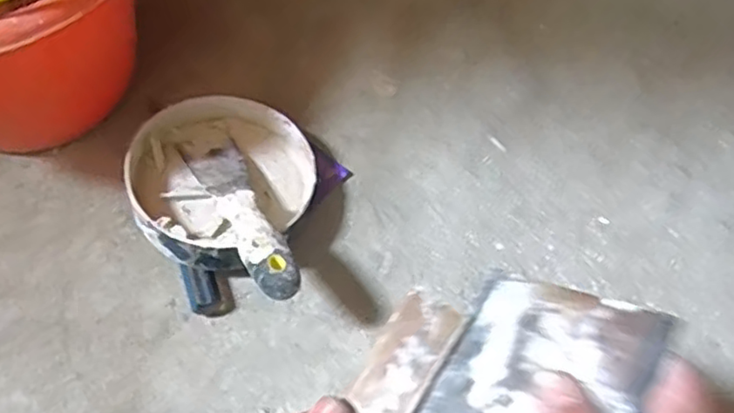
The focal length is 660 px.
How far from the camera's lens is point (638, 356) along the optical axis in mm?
259

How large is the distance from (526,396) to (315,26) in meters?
0.466

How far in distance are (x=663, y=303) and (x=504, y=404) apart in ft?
0.995

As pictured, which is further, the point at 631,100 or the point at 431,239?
the point at 631,100

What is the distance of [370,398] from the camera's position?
11.97 inches

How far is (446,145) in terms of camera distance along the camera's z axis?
0.588m

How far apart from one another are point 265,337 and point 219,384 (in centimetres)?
4.9

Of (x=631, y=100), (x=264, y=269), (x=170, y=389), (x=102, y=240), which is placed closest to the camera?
(x=264, y=269)

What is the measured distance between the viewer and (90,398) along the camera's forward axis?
49.7 cm

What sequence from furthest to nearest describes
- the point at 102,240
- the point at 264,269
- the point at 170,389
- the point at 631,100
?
the point at 631,100 → the point at 102,240 → the point at 170,389 → the point at 264,269

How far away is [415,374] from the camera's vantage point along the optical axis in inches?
11.94

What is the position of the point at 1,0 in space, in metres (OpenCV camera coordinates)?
(-0.228, -0.129, 0.404)

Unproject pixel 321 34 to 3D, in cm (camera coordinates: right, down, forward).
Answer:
(-4.5, -16.9, 64.2)

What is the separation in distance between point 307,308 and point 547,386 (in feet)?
0.961

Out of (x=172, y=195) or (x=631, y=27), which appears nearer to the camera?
(x=172, y=195)

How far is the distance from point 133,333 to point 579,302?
366 mm

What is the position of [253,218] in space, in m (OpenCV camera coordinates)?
(-0.083, 0.009, 0.478)

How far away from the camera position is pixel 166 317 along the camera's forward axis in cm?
52.2

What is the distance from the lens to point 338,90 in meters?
0.619

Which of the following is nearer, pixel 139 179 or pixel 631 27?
pixel 139 179

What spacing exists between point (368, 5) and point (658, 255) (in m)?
0.364

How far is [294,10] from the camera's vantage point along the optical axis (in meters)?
0.657

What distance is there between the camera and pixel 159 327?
0.519m
